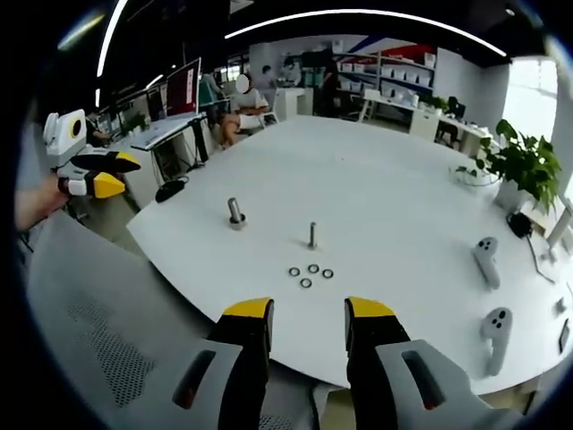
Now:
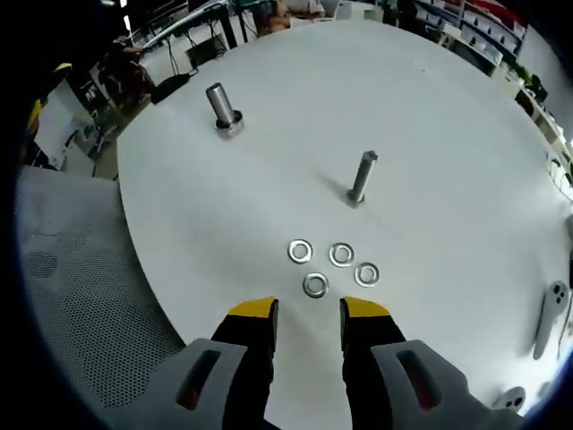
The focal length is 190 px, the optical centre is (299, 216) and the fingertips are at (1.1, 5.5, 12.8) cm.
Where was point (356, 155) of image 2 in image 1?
[308, 227]
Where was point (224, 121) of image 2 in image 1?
[236, 220]
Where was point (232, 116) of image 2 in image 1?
[240, 217]
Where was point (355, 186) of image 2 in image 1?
[311, 240]
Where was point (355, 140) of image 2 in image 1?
[304, 212]
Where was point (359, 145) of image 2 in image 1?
[307, 214]
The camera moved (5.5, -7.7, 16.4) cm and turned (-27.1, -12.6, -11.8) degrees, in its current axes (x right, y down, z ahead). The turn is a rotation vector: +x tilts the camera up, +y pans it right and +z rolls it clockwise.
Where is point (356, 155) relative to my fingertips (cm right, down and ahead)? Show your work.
Match in image 1: (308, 227)
Lens distortion: too large to triangulate
Depth by eye: about 17.3 cm
Right of the camera: about 5.6 cm
Down from the camera: about -5.9 cm
From the fingertips = (right, down, depth) - fingertips = (5.6, -5.9, 17.3) - (1.1, 5.5, 12.8) = (4.5, -11.4, 4.5) cm
Is that point where the fingertips would close? no
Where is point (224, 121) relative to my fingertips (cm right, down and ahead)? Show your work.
Match in image 1: (236, 220)
Lens distortion: too large to triangulate
Depth by eye: about 17.9 cm
Right of the camera: about -8.3 cm
Down from the camera: about -10.4 cm
From the fingertips = (right, down, depth) - fingertips = (-8.3, -10.4, 17.9) - (1.1, 5.5, 12.8) = (-9.4, -15.9, 5.1) cm
Is that point where the fingertips would close? no
